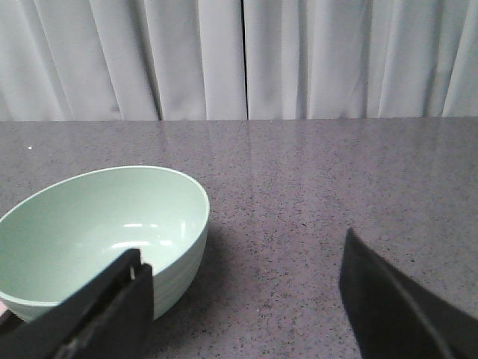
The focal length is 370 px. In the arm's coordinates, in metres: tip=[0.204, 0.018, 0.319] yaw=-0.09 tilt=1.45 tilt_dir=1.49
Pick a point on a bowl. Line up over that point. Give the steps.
Bowl: pixel (63, 235)
Going straight down, the gripper lands: below the picture
Gap right in the picture ~ -0.209 m
Gap up in the picture ~ 0.238 m
Picture right, in the arm's axes = (cos(yaw), sin(yaw)) = (cos(-0.09), sin(-0.09)) = (0.996, -0.090)
Picture up, in the arm's axes = (-sin(yaw), cos(yaw)) = (0.090, 0.996)
Move = gap right * picture right + gap up * picture up = -0.209 * (0.996, -0.090) + 0.238 * (0.090, 0.996) = (-0.187, 0.256) m
Target = tip + move = (0.204, 0.018) + (-0.187, 0.256) = (0.017, 0.274) m
Length of the move = sqrt((-0.187)**2 + 0.256**2) = 0.317 m
Lined up before the move (within 0.02 m)? 0.317 >= 0.02, so no
